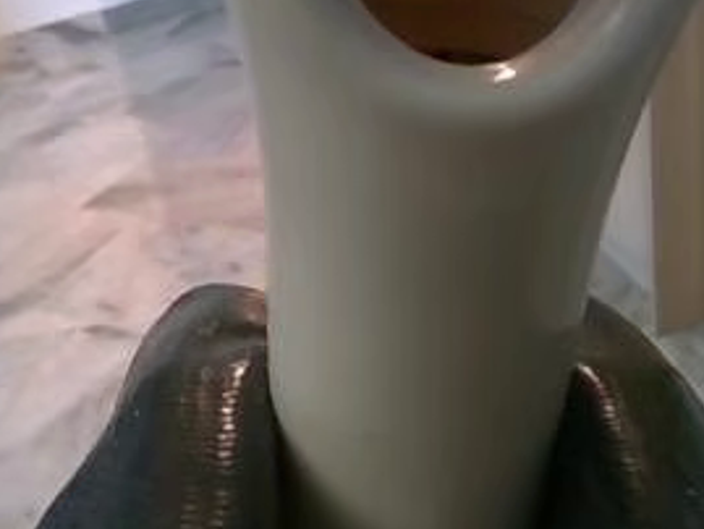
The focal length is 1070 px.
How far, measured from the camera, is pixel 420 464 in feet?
0.22

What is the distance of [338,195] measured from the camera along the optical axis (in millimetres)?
60

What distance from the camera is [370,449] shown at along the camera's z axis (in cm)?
6.7

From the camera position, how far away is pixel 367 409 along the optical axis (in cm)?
6.6

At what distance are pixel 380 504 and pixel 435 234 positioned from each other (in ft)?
0.07

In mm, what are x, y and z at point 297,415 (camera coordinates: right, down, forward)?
(-4, 10, 70)

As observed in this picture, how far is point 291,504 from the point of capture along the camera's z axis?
0.242 feet

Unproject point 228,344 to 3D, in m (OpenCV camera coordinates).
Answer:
(-0.009, 0.006, 0.075)

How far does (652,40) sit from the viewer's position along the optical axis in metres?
0.06

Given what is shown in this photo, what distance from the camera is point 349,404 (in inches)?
2.61

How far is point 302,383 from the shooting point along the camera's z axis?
2.67 inches

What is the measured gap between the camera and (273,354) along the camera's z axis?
0.07 meters

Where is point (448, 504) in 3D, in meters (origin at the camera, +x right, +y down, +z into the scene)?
(0.006, 0.016, 0.070)
